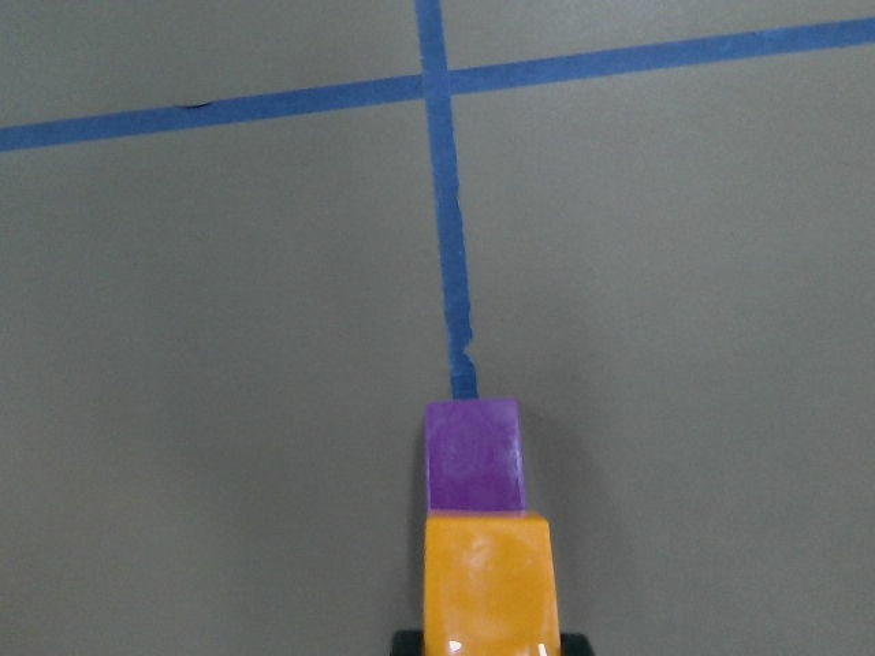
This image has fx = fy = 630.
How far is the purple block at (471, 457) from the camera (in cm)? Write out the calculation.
True size ≈ 3.1 cm
Opposite edges: (425, 457), (522, 457)
Apparent size = 522 − 425 = 97 px
Distance = focal length × true size / apparent size = 630 × 3.1 / 97 = 20.1 cm
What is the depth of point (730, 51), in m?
0.236
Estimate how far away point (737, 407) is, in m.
0.224
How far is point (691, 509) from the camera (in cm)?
22.2
